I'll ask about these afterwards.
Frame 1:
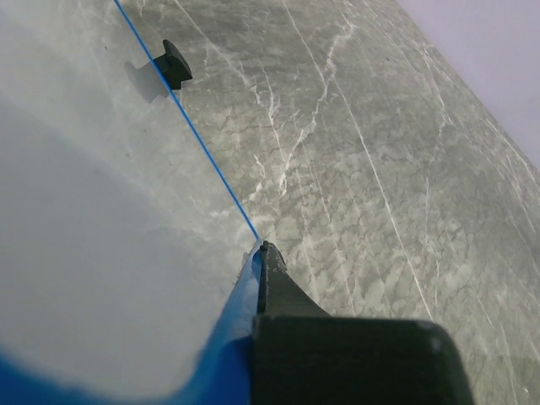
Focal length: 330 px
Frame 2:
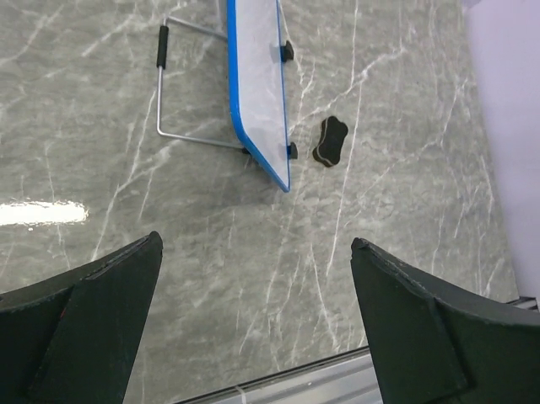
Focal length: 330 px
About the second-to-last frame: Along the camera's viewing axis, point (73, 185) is 17 centimeters out.
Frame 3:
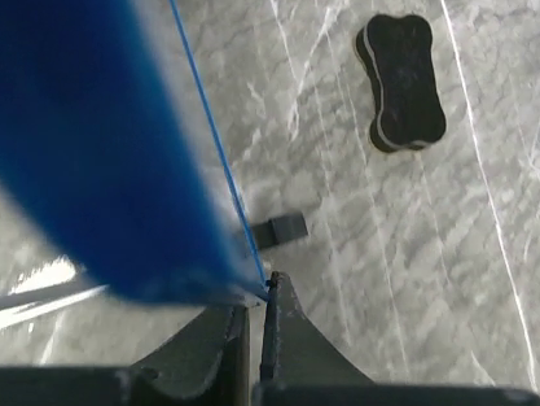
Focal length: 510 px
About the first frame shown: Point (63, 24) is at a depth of 21 centimeters.
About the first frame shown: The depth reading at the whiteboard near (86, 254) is 15 centimeters.
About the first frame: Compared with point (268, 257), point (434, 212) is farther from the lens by 21 centimeters.
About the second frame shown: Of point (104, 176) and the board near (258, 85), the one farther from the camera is point (104, 176).
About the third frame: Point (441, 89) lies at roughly 30 centimeters from the camera.
